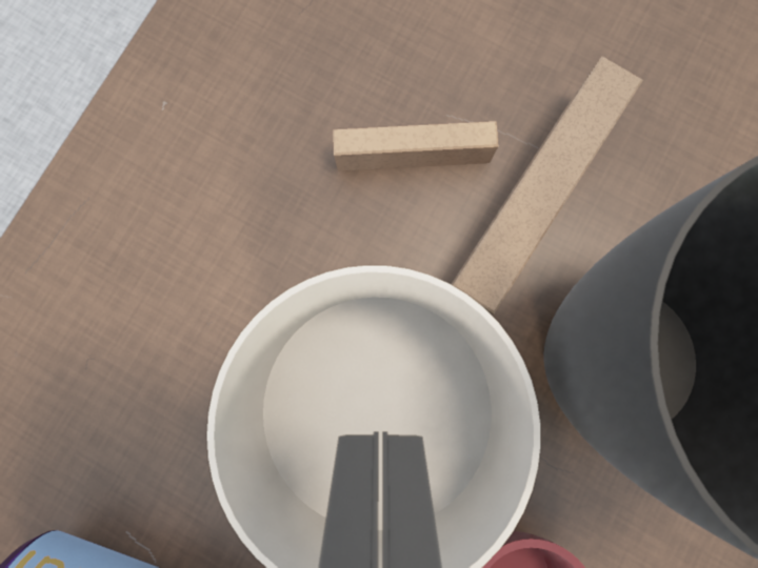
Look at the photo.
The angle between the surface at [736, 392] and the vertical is 11 deg.
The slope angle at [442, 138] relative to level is 0 deg.
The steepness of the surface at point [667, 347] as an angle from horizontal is 0 deg.
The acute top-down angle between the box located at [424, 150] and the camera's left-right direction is 3 deg.
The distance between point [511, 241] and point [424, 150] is 2.1 inches.
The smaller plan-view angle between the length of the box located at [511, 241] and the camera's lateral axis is 57 deg.
